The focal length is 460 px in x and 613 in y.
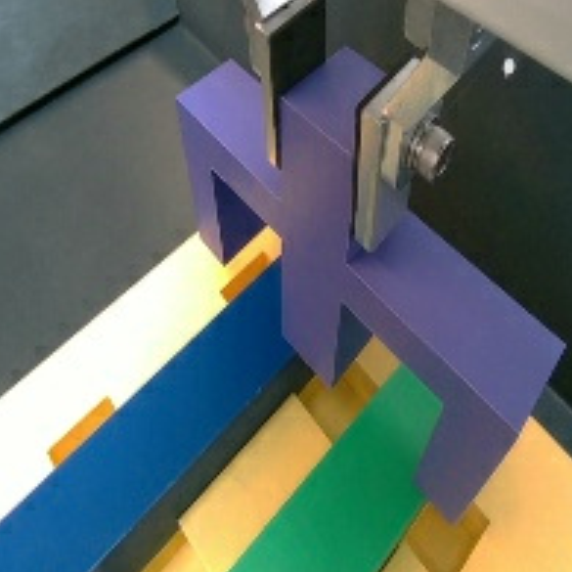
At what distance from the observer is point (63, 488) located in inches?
7.42

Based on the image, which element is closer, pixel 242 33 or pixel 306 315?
pixel 306 315

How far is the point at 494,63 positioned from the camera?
0.826ft

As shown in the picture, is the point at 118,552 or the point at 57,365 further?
the point at 57,365

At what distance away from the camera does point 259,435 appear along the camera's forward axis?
0.731ft

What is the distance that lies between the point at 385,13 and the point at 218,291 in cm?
16.7

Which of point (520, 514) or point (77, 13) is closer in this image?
point (520, 514)

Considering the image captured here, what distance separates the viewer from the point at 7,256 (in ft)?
1.132

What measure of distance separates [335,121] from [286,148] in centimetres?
2.1

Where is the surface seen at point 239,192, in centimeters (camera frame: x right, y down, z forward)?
(-1.9, -2.8, 18.4)

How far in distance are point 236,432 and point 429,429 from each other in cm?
8.5

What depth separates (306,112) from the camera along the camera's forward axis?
134mm

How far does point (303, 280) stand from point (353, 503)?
0.070 m

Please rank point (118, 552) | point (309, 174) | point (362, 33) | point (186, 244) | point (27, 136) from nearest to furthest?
point (309, 174) < point (118, 552) < point (186, 244) < point (362, 33) < point (27, 136)

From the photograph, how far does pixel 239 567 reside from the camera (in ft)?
0.568

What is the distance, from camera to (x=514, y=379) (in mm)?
131

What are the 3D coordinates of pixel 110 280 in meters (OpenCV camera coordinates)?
(-0.125, -0.003, 0.333)

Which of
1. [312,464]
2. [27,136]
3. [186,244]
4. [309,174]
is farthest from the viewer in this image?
[27,136]

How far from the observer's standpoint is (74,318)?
0.320m

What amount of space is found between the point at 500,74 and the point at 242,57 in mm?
233

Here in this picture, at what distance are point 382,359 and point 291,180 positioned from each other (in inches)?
4.52

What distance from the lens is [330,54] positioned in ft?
1.106

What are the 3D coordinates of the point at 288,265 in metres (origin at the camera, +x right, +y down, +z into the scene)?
(0.001, -0.006, 0.179)
